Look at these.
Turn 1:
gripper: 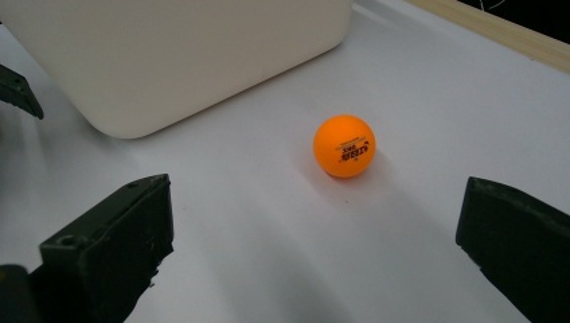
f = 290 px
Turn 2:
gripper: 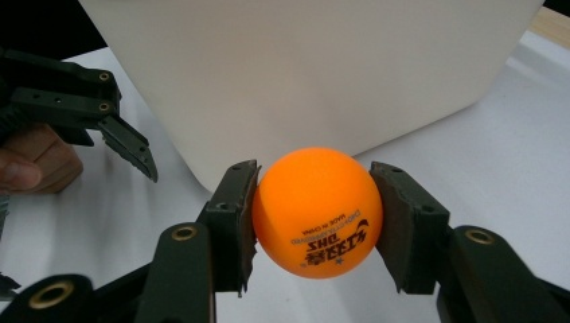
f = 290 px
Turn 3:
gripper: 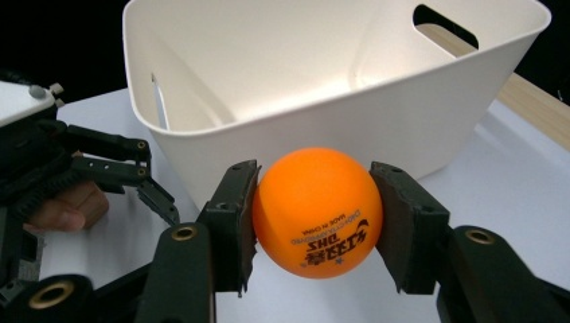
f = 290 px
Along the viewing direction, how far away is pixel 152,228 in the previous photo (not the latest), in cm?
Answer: Looking through the camera, pixel 152,228 in the previous photo (not the latest) is about 20.6 centimetres away.
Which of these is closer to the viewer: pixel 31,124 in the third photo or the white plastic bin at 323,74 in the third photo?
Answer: Depth-wise, of pixel 31,124 in the third photo and the white plastic bin at 323,74 in the third photo, the nearer is pixel 31,124 in the third photo.
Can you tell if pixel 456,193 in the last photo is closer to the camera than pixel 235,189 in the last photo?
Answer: No.
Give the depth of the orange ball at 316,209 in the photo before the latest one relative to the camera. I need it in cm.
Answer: From the lens, the orange ball at 316,209 in the photo before the latest one is about 6.5 centimetres away.
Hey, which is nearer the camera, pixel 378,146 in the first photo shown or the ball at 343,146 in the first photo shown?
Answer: Comparing pixel 378,146 in the first photo shown and the ball at 343,146 in the first photo shown, the smaller distance from the camera belongs to the ball at 343,146 in the first photo shown.
